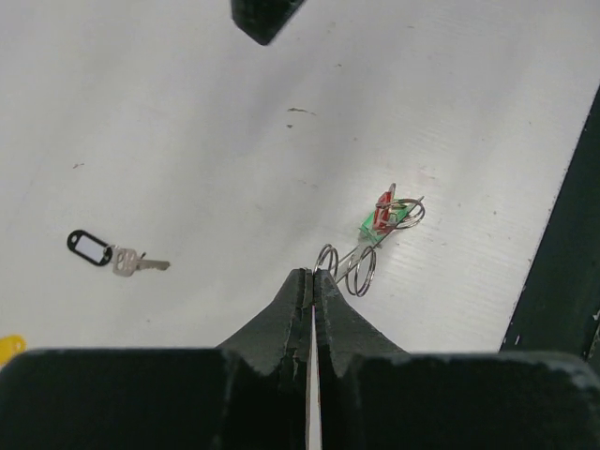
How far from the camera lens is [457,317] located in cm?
32.1

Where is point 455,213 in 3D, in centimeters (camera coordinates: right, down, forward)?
(13.0, -1.0, 33.4)

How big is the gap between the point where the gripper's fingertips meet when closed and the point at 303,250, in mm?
200

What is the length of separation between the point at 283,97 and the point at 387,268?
0.591 feet

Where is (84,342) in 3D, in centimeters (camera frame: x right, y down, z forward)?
(-19.1, 10.5, 36.8)

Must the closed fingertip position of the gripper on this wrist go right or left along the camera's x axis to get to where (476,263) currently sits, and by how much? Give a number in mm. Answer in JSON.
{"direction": "right", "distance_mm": 139}

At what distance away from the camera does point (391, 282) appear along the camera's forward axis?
333mm

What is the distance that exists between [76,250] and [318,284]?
0.33m

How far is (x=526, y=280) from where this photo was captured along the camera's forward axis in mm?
317

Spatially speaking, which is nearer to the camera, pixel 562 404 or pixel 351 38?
pixel 562 404

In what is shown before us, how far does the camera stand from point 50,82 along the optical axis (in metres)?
0.42

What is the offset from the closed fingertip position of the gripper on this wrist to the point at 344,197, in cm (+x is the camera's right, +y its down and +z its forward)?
(3.3, -4.3, 20.2)

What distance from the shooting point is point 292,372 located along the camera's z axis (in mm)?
60

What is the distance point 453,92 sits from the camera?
350 mm

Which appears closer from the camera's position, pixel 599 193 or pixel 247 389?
pixel 247 389

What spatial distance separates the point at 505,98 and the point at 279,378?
36.9 centimetres

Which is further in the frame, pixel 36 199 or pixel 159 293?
pixel 36 199

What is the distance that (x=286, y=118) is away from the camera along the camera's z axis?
1.218ft

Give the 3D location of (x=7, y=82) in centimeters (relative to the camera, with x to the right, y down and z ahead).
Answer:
(-29.9, -14.5, 42.7)

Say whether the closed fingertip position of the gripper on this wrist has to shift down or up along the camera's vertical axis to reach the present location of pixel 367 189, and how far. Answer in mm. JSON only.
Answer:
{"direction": "up", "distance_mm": 50}

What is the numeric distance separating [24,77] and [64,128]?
77 millimetres

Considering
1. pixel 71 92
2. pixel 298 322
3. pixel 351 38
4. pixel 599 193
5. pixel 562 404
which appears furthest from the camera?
pixel 71 92

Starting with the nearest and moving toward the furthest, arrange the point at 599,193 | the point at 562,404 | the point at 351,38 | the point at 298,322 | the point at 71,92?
the point at 562,404, the point at 298,322, the point at 599,193, the point at 351,38, the point at 71,92

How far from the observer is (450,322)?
1.053 feet

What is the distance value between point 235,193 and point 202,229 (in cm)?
4.3

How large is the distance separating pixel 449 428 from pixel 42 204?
45.0 cm

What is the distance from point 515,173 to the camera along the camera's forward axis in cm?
33.1
